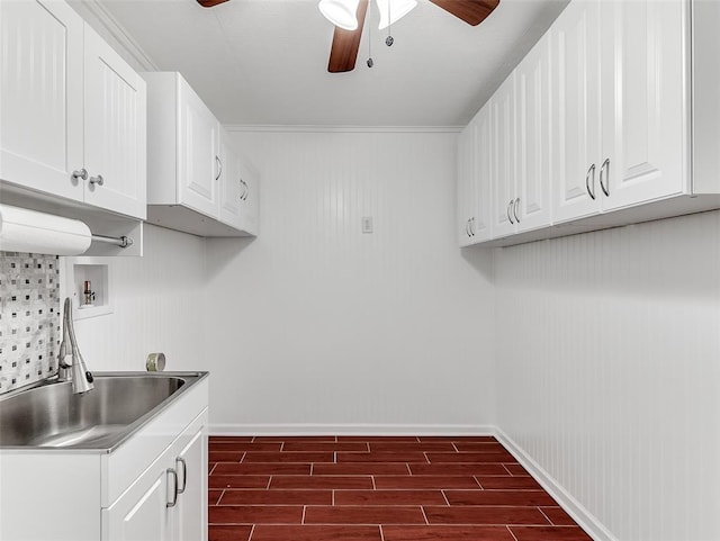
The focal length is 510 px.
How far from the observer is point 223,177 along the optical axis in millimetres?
2834

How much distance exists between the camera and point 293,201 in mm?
3982

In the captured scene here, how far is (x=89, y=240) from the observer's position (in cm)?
152

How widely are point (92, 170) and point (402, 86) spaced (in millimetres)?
2126

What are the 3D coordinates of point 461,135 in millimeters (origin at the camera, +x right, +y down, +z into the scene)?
(740, -981, 3705)

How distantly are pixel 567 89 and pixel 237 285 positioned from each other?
2.79m

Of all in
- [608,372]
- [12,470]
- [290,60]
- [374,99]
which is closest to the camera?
[12,470]

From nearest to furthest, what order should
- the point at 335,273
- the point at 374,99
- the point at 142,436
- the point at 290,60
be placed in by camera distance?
the point at 142,436, the point at 290,60, the point at 374,99, the point at 335,273

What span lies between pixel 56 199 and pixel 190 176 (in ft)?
2.73

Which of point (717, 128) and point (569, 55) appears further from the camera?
point (569, 55)

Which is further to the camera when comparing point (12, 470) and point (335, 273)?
point (335, 273)

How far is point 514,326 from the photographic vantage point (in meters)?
3.54

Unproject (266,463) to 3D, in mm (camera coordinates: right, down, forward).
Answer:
(-619, 1275, 3359)

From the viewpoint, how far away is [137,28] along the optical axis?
246cm

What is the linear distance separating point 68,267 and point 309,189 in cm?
219

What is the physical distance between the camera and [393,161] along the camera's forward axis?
157 inches

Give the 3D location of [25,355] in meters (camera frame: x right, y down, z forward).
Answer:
(-1.16, 0.30, 1.77)

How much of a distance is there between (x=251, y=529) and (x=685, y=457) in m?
1.92

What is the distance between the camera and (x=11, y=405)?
5.24ft

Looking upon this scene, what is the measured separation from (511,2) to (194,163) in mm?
1567

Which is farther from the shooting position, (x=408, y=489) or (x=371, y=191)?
(x=371, y=191)

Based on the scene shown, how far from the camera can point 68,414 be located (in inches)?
70.7

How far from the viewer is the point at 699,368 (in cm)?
172
